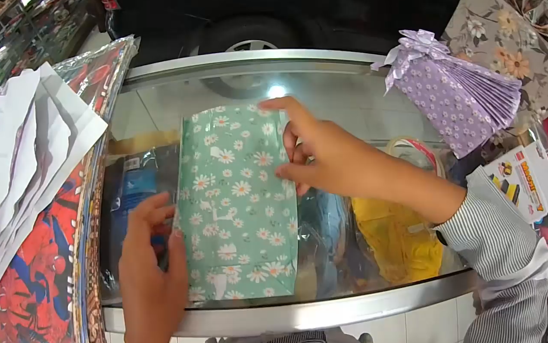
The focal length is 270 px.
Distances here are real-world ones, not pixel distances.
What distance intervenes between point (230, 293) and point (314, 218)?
0.23m

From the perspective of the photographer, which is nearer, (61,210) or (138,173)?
(61,210)

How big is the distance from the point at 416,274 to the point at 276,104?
14.36 inches

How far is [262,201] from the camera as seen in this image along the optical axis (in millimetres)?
262

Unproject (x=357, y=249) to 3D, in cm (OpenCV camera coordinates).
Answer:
(14.6, 12.9, 42.6)

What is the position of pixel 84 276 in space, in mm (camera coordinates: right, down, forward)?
(-200, 104, 211)

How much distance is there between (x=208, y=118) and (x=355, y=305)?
10.32 inches

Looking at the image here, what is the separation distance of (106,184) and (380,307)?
0.49 m

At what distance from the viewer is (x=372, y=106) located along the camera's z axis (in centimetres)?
194.5

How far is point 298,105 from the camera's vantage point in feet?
0.78

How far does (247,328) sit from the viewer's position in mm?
221

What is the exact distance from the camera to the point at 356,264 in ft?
1.36

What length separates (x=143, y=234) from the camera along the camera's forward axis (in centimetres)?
19.5

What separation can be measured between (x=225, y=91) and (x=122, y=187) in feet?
3.94

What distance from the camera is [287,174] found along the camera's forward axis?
0.841 feet

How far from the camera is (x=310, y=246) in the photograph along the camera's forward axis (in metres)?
0.40

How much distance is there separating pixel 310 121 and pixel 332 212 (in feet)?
0.83

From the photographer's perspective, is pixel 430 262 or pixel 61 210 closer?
pixel 61 210

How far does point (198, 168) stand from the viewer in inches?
11.16

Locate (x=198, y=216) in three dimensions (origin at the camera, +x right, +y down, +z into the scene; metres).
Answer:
(-0.076, 0.045, 0.259)
